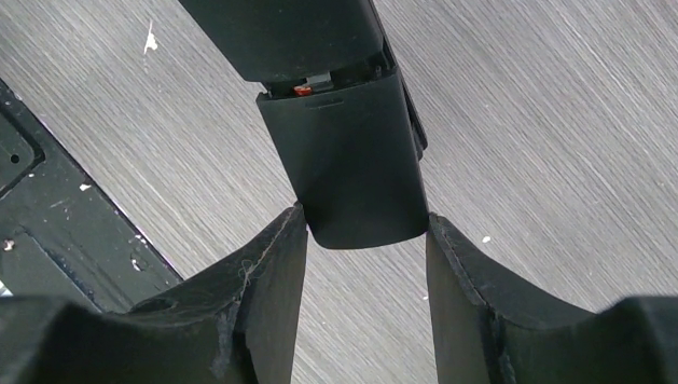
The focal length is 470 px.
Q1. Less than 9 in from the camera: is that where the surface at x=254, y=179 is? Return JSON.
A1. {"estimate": false}

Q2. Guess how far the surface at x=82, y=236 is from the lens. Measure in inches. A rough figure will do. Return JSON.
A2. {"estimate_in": 14}

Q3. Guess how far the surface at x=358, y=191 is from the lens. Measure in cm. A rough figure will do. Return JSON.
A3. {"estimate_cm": 14}

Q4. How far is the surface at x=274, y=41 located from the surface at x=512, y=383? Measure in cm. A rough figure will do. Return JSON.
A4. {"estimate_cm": 8}

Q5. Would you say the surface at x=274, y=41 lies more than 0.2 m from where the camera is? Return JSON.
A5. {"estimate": false}

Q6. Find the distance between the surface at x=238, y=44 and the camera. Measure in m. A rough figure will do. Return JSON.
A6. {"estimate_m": 0.11}

